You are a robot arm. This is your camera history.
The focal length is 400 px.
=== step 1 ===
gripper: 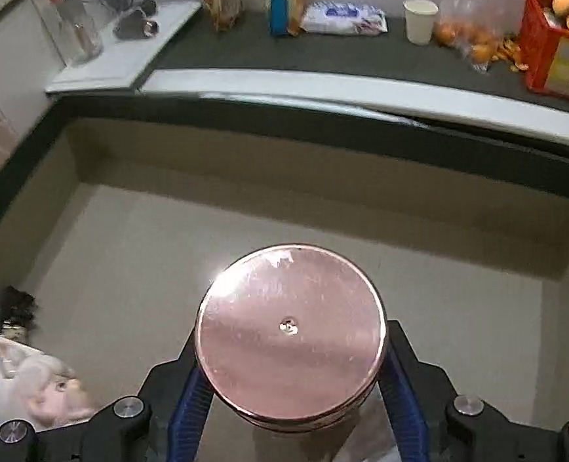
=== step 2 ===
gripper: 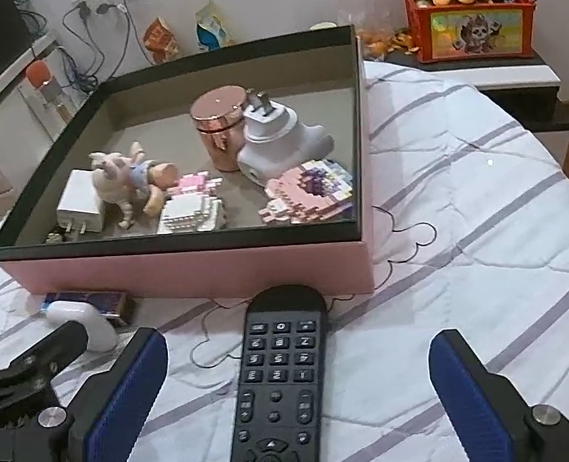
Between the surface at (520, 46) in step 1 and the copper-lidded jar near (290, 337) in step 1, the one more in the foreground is the copper-lidded jar near (290, 337) in step 1.
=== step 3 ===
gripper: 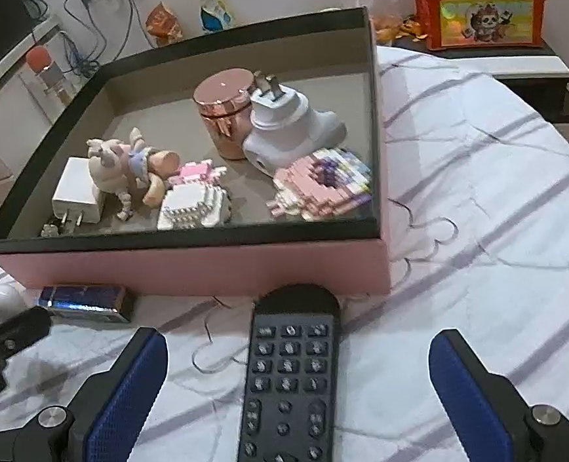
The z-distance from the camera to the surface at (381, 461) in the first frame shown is 92mm.
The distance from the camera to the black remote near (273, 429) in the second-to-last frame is 175mm.
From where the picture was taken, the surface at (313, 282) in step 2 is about 221mm away.
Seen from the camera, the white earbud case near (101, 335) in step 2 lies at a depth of 232mm.
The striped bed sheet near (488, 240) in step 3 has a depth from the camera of 205mm.
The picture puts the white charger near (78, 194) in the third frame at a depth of 286mm.
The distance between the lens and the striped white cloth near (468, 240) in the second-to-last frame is 224mm.
